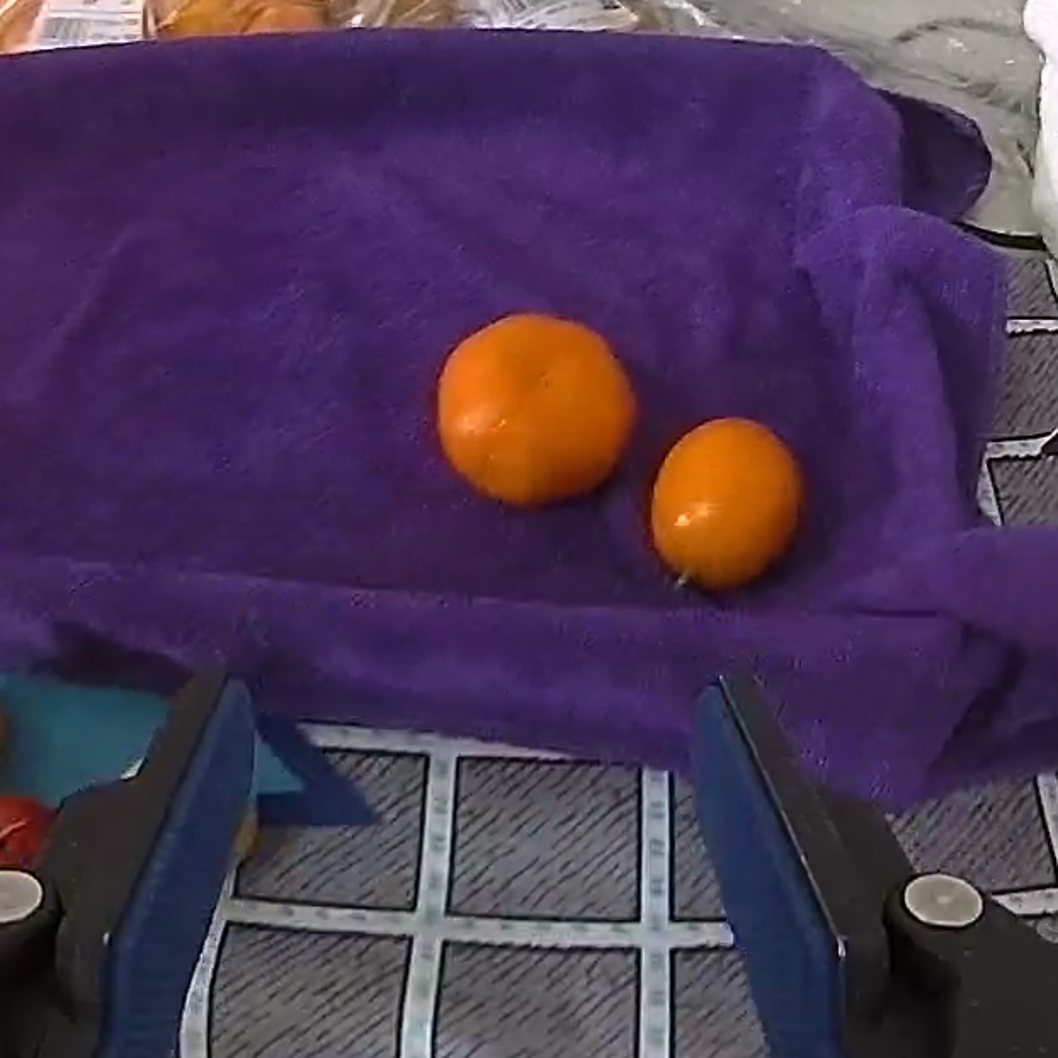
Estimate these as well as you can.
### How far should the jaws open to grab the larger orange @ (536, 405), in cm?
4.2

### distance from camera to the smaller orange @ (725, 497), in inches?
8.3

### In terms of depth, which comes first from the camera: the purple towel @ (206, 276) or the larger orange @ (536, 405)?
larger orange

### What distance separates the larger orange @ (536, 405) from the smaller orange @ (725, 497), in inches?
1.7

